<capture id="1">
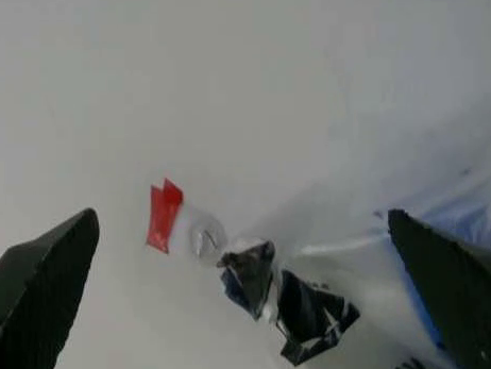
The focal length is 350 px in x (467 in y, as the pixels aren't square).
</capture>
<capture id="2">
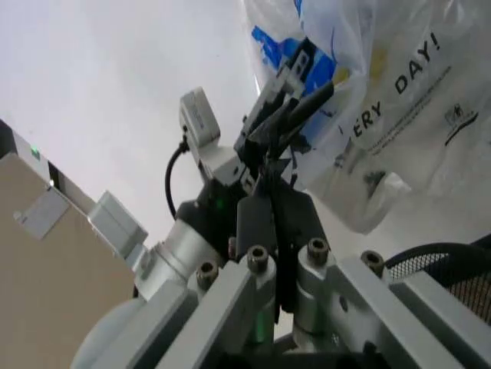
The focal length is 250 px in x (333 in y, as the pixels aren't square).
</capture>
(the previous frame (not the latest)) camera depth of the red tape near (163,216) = 0.334 m
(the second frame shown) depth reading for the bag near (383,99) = 0.337 m
